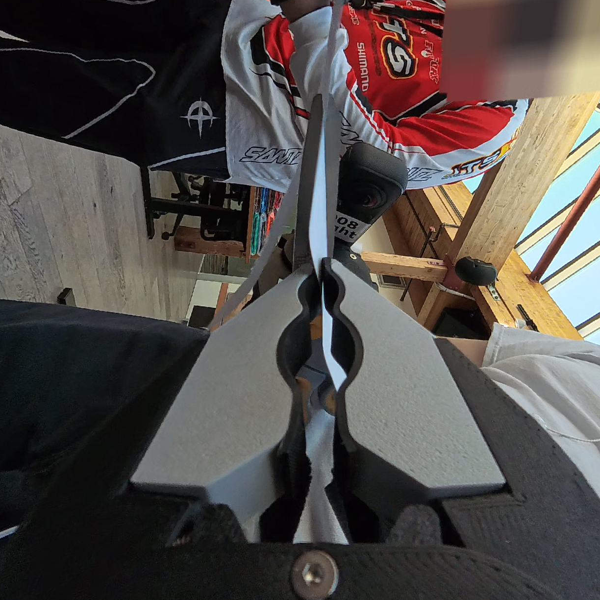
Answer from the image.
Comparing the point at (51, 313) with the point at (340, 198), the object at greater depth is the point at (51, 313).
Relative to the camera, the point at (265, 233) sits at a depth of 3.16 m.
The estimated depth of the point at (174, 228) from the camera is 3.50 m.
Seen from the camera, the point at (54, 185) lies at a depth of 1.68 m.
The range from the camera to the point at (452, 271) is 4.22 m.
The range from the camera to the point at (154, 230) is 3.26 m.
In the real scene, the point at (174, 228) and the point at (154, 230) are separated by 0.26 m, point to point.
